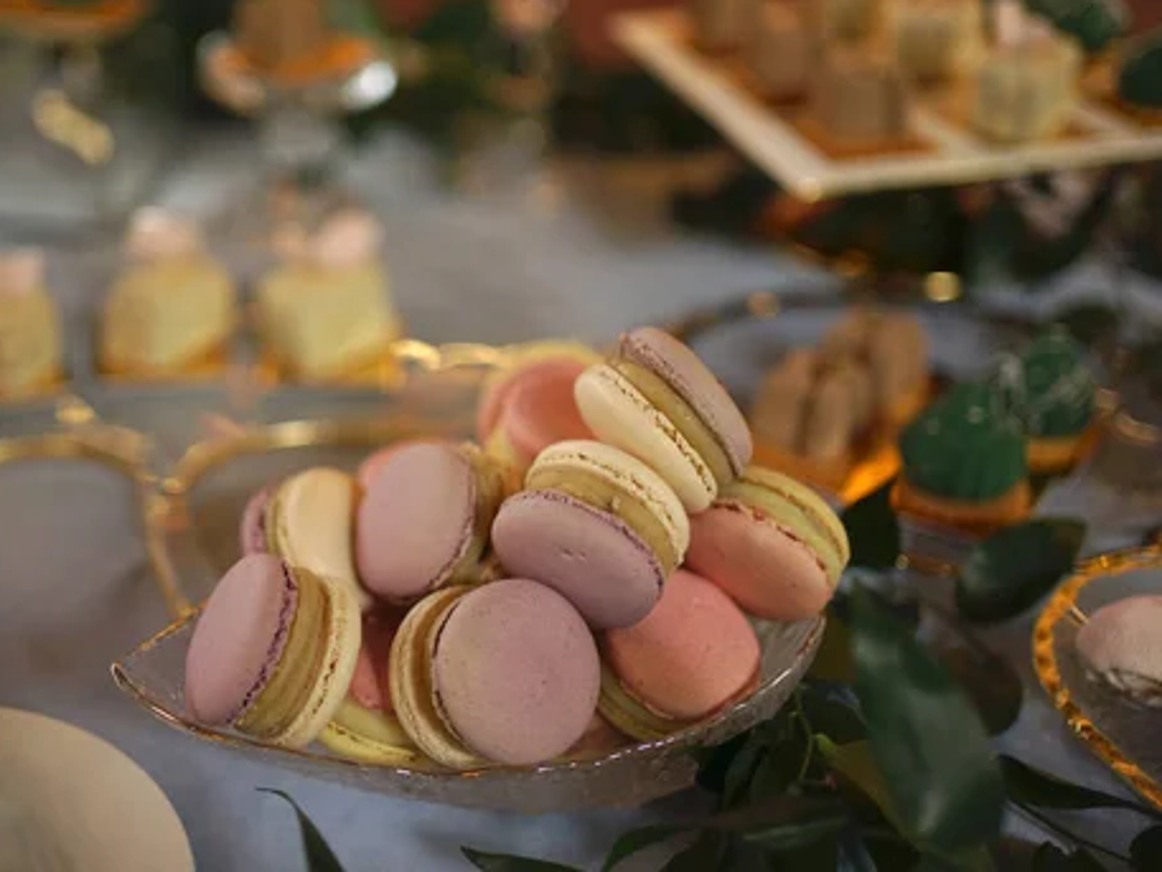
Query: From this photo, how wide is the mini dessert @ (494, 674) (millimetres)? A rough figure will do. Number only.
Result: 48
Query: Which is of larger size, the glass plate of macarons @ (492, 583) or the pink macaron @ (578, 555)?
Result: glass plate of macarons
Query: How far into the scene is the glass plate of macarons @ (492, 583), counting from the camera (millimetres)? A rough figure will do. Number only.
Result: 519
